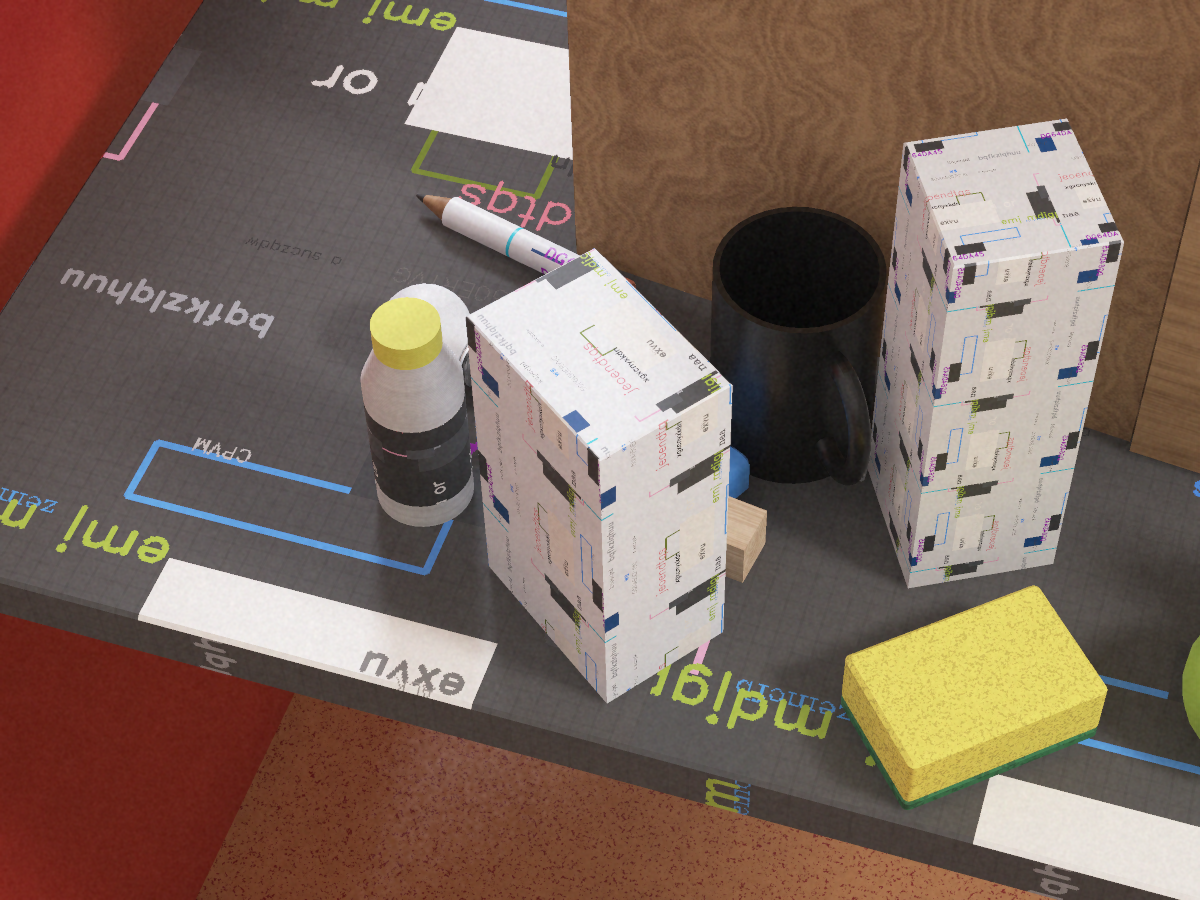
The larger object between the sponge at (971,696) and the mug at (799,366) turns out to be the mug.
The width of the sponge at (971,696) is 67 mm.
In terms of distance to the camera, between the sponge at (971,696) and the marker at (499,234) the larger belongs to the marker.
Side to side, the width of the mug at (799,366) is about 73 mm.
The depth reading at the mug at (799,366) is 1020 mm.
